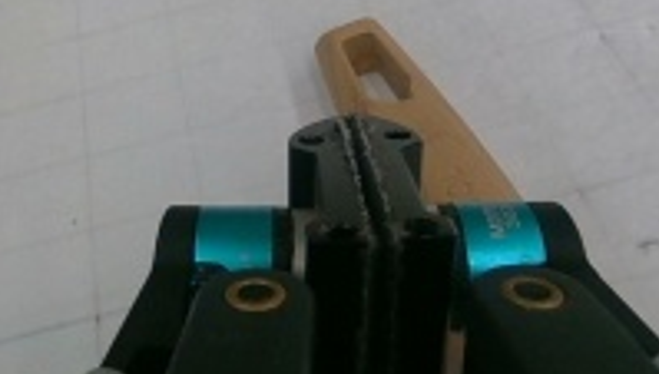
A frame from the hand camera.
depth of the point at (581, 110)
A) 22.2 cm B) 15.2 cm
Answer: B
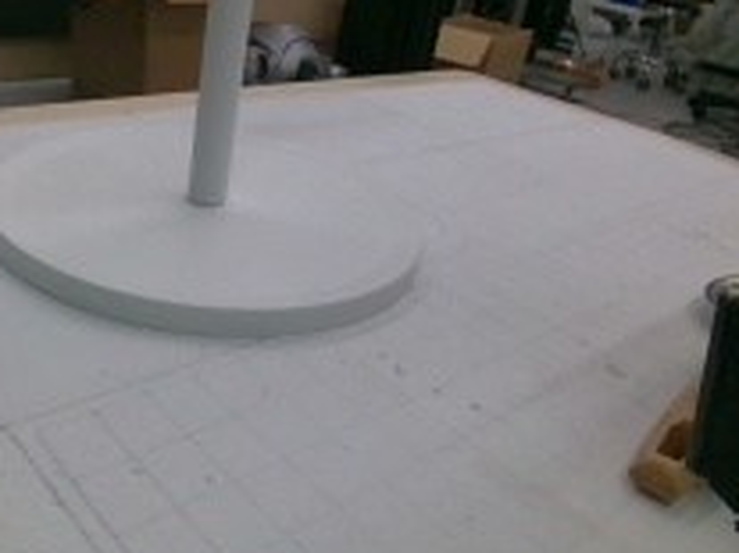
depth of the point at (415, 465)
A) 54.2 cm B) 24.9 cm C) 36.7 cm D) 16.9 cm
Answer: B
